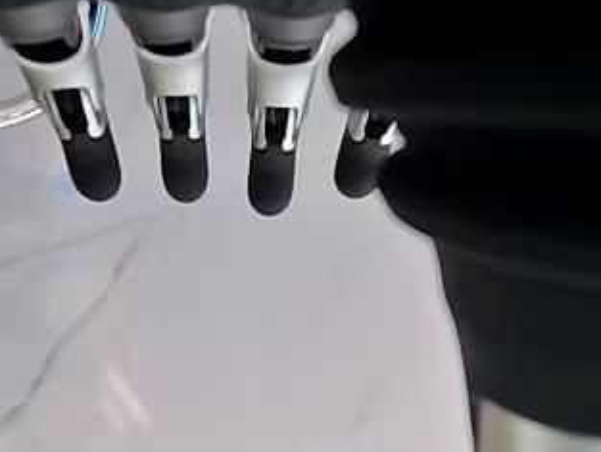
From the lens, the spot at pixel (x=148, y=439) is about 69.2cm away.
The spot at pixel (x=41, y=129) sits 59.3cm from the camera.
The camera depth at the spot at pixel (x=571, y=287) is 5.5cm.
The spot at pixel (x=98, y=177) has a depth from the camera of 15.6cm.
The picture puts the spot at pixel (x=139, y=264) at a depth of 66.0cm.
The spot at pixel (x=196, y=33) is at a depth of 13.1cm.
